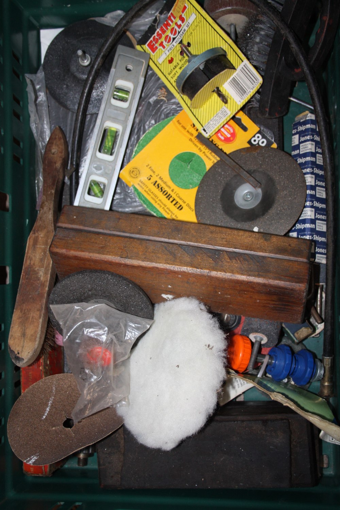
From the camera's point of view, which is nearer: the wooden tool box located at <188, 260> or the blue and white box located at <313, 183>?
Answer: wooden tool box
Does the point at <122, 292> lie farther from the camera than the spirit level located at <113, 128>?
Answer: no
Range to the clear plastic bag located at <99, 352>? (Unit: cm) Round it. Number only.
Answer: 51
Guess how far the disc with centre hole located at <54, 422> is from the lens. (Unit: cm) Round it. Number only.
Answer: 55
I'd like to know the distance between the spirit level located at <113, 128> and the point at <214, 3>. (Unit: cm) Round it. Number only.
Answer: 18
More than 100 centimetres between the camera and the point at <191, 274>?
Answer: no
